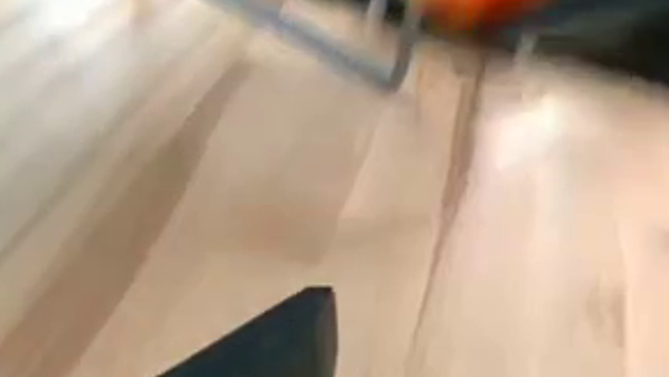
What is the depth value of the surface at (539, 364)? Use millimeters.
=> 301 millimeters
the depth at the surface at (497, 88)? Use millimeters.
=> 481 millimeters
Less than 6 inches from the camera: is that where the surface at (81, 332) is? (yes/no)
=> no
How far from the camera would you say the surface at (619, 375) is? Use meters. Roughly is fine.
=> 0.30 meters
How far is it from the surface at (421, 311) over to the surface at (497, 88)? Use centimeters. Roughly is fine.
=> 22 centimeters
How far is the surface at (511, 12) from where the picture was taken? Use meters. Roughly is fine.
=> 0.10 meters
